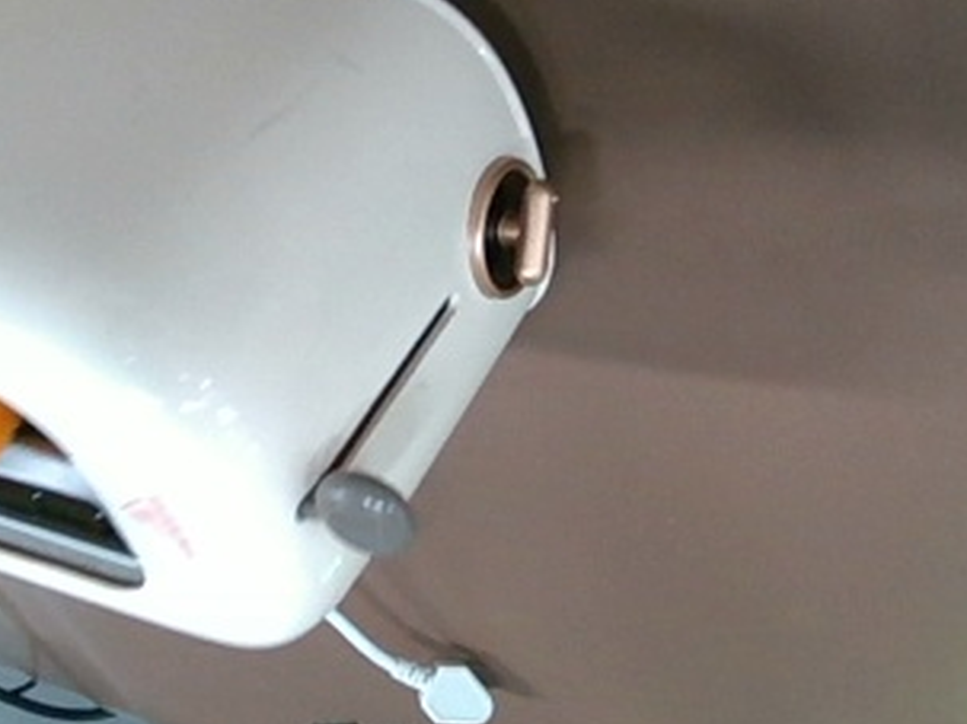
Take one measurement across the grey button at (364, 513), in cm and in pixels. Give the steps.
Physical size ≈ 2.4 cm
Edge pixels: (320, 484), (408, 541)
Apparent size = √((408 - 320)² + (541 - 484)²) = 105 px
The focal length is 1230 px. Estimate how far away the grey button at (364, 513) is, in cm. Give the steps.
Depth = focal length × physical size / apparent size = 1230 × 2.4 / 105 = 28.1 cm
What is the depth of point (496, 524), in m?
0.544
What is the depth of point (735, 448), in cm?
43.2
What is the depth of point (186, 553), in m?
0.293
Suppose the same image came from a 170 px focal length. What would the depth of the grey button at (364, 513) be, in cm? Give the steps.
Depth = focal length × physical size / apparent size = 170 × 2.4 / 105 = 3.9 cm
